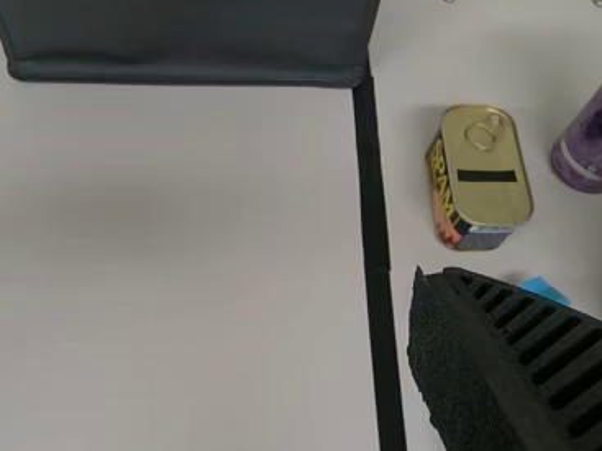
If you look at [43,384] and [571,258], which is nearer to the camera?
[43,384]

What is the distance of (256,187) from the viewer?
503 mm

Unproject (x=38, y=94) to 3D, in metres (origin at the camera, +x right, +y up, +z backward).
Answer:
(-0.219, 0.110, -0.521)

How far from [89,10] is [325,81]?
19.6cm

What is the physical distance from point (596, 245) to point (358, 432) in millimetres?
239

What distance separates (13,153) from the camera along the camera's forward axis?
0.494m

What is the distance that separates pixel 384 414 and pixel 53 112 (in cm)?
34.8

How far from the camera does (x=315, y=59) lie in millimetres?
531

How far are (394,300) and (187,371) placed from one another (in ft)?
0.512

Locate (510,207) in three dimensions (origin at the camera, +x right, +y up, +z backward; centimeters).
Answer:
(14.4, 1.2, -46.3)

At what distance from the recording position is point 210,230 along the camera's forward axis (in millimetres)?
481

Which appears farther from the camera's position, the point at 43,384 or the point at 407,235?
the point at 407,235

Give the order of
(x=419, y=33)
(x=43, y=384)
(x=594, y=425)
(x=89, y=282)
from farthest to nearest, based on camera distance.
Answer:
1. (x=419, y=33)
2. (x=89, y=282)
3. (x=43, y=384)
4. (x=594, y=425)

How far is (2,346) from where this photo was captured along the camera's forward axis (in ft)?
1.393

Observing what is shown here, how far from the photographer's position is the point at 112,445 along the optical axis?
404 millimetres

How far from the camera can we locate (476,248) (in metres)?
0.487

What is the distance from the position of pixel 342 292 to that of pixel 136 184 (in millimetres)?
177

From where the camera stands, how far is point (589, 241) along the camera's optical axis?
514 mm

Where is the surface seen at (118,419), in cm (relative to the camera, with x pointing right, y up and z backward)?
(-12.0, -12.8, -41.2)

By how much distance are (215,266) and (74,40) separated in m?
0.212

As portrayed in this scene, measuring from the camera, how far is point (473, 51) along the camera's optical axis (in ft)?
1.934

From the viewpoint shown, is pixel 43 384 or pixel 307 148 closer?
pixel 43 384

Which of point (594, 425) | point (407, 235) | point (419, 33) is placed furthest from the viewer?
point (419, 33)
